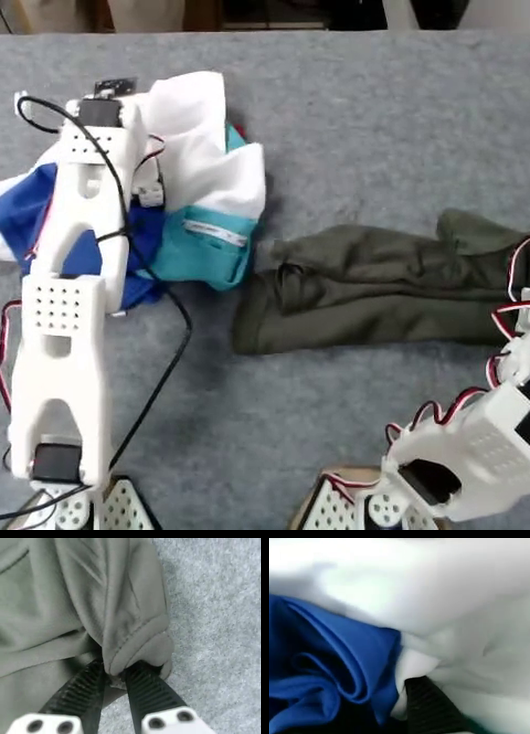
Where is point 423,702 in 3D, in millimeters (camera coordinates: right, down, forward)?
(12, 33, 121)

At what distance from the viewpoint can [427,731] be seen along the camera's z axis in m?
0.104

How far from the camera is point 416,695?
126 millimetres

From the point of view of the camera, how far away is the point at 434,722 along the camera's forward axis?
109 millimetres

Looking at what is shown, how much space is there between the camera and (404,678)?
136 mm

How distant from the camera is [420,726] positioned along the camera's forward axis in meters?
0.106

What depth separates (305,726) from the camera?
10.3 cm

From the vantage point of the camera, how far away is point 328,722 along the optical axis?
0.348 ft

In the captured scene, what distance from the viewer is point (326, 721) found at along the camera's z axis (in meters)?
0.106

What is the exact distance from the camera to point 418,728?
4.15 inches
